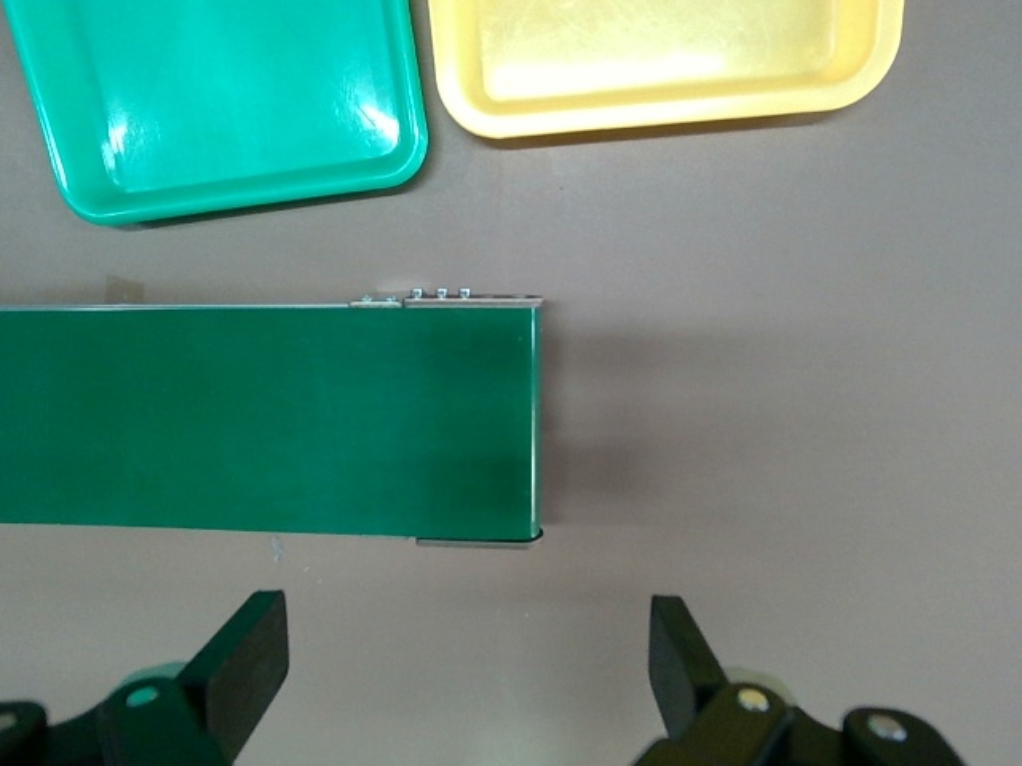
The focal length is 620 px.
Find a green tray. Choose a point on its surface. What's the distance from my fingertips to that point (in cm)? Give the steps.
Where the fingertips would meet: pixel (474, 610), depth: about 16.4 cm
Green tray: pixel (182, 107), depth: about 41.0 cm
Forward = object depth - fingertip depth = 41.0 - 16.4 = 24.6 cm
Right of the fingertips: about -21.2 cm
Down from the fingertips: about -24.6 cm
Straight-line distance = sqrt(forward^2 + right^2 + down^2) = sqrt(24.6^2 + (-21.2)^2 + (-24.6)^2) = 40.7 cm
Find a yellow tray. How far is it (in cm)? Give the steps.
Location: (527, 67)
Edges: (436, 68), (888, 68)
Size in pixels = 888 - 436 = 452 px
Real size: about 25.9 cm
Distance = focal length * real size / size in pixels = 620 * 25.9 / 452 = 35.5 cm
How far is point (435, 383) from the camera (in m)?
0.374
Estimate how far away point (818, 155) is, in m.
0.385
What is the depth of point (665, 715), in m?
0.133
